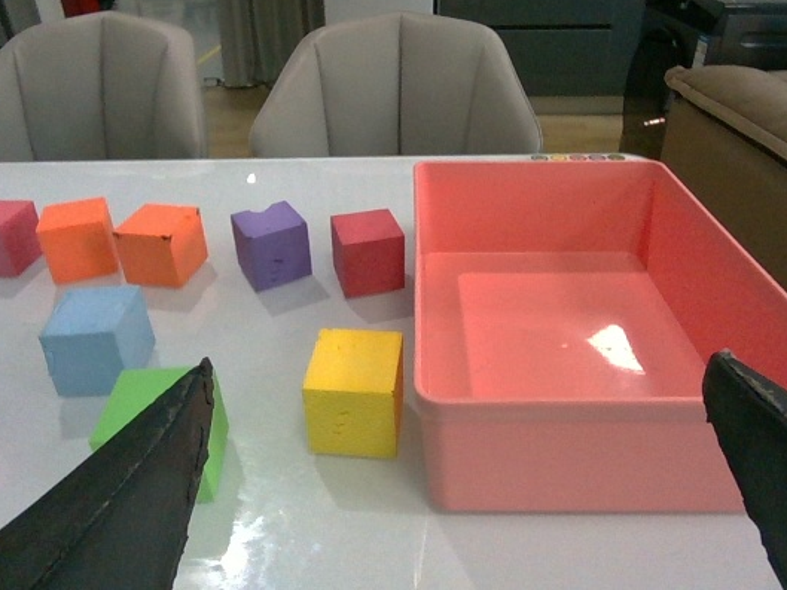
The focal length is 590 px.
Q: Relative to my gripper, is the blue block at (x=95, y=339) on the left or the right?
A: left
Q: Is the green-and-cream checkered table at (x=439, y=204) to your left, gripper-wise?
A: not visible
